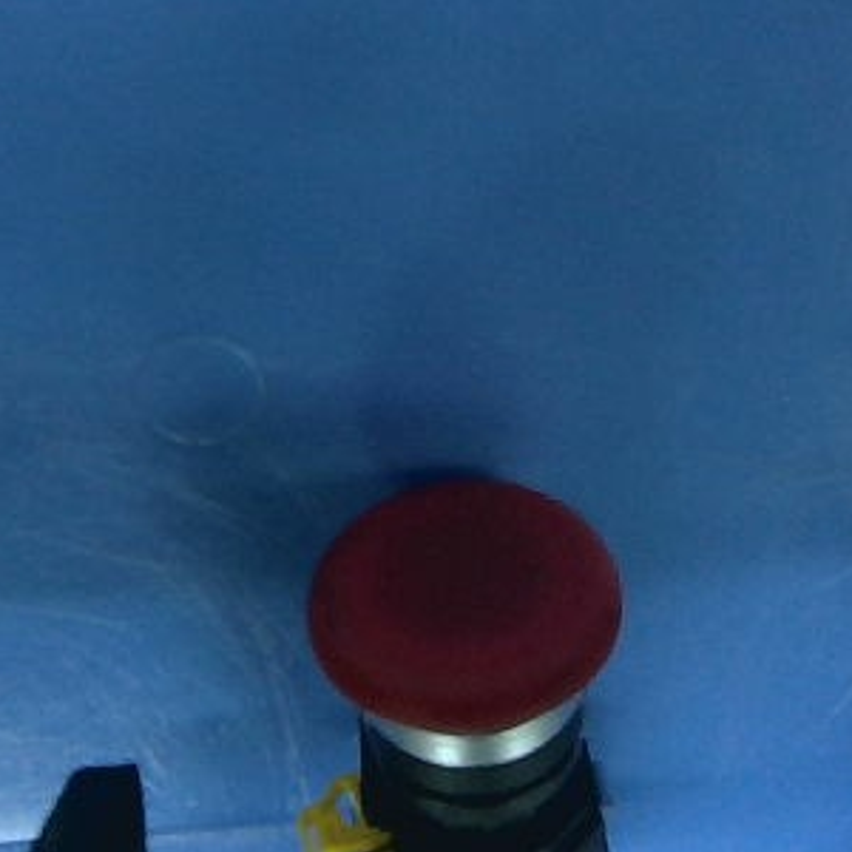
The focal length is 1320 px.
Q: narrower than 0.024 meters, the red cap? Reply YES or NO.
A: NO.
